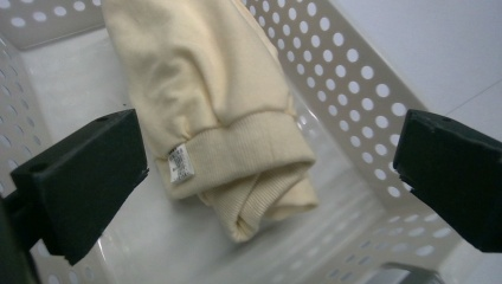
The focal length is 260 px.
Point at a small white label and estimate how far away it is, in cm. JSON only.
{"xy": [179, 163], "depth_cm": 14.3}
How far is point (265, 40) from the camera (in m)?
0.180
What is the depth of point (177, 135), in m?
0.140
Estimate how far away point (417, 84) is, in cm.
26.0
